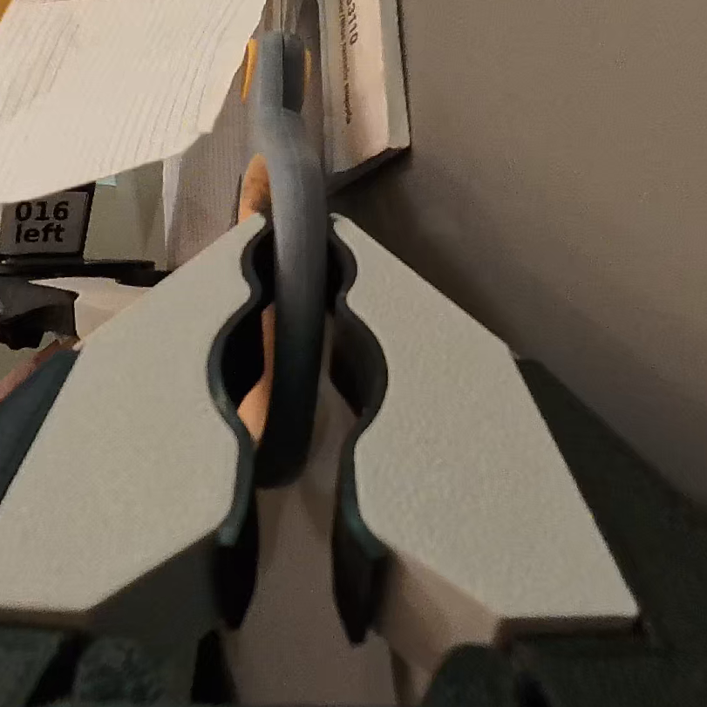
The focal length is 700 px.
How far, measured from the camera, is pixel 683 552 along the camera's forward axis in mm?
75

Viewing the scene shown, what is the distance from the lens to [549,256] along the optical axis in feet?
0.415

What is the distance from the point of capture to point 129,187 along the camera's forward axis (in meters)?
0.454

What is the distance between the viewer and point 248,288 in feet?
0.348

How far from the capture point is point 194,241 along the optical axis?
0.309 meters

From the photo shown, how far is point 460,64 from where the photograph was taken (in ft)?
0.476

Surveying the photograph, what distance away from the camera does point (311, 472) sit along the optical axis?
213mm

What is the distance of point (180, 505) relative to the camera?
0.244 feet
